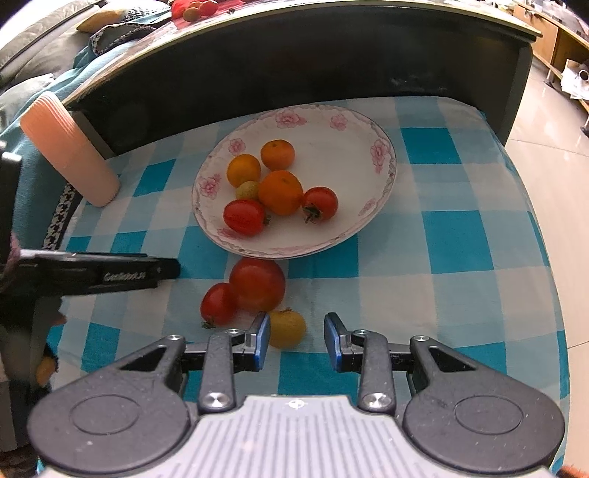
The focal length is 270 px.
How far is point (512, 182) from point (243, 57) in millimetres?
313

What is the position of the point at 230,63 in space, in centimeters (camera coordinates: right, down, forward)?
(-7.4, -21.9, 24.8)

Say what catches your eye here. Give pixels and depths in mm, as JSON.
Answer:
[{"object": "big tomato", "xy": [258, 284], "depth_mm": 184}, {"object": "small tomato", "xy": [219, 303], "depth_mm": 196}, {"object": "yellow fruit", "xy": [287, 328], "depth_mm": 178}]

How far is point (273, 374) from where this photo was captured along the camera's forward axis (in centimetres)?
18.4

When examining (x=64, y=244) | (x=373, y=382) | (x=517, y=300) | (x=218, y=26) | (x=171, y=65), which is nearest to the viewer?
(x=373, y=382)

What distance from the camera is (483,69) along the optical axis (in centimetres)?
20.8

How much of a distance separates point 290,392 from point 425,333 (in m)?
0.104

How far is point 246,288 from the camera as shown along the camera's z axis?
18.5 centimetres

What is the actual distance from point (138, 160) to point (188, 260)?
23.2cm

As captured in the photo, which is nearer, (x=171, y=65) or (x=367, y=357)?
(x=367, y=357)

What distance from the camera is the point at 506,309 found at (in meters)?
0.160

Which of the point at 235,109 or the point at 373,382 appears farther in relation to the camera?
the point at 235,109

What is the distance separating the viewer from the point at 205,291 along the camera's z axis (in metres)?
0.227

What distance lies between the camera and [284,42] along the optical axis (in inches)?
8.82

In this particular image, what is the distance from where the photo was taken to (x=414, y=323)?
177 millimetres

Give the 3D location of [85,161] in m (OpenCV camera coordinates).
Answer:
(-0.270, -0.122, 0.258)

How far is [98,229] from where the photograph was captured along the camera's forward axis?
30.0 cm

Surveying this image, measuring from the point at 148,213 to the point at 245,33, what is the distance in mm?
233
